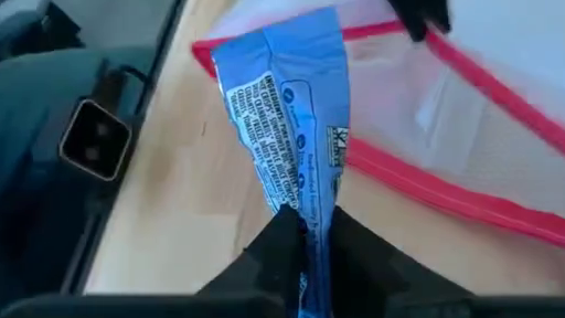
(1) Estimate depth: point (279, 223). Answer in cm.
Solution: Around 8.9cm
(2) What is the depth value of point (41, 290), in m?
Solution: Around 0.233m
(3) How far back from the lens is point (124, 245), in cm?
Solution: Around 22.3cm
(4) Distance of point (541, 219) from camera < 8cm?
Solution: No
